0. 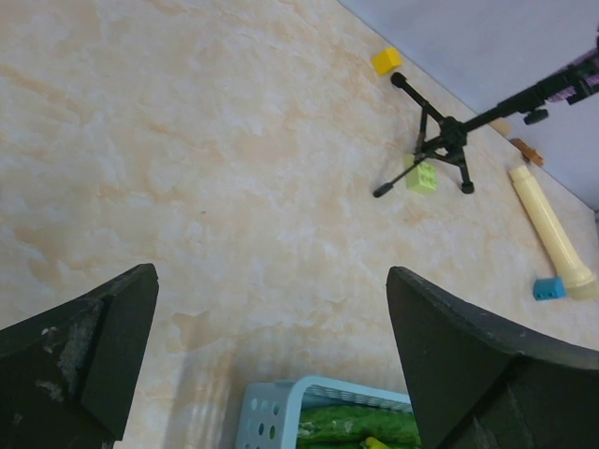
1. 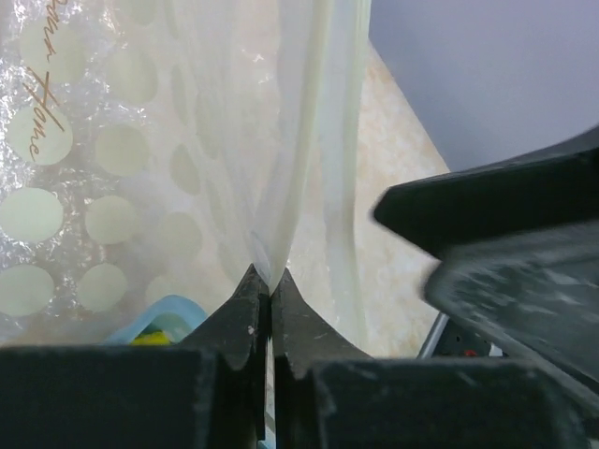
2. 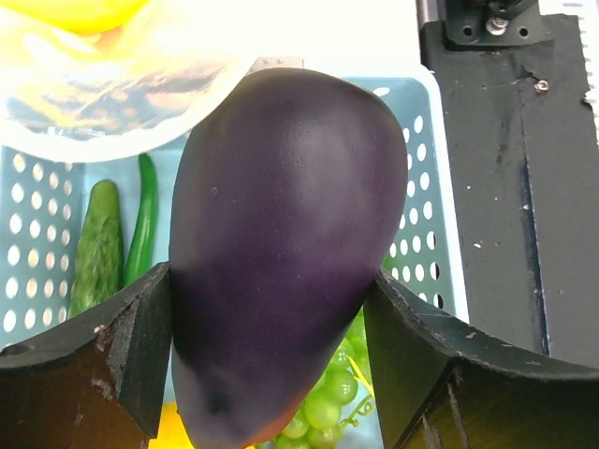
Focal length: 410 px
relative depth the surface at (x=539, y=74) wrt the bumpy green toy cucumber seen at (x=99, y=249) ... 7.9 cm
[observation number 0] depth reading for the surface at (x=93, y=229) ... 28.3 cm
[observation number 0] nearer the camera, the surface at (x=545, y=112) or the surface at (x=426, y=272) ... the surface at (x=545, y=112)
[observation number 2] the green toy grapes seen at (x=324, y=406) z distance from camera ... 20.6 cm
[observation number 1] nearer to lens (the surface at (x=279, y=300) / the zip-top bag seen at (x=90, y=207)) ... the surface at (x=279, y=300)
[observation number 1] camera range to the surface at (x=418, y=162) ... 53.0 cm
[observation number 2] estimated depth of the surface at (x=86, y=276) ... 21.5 cm
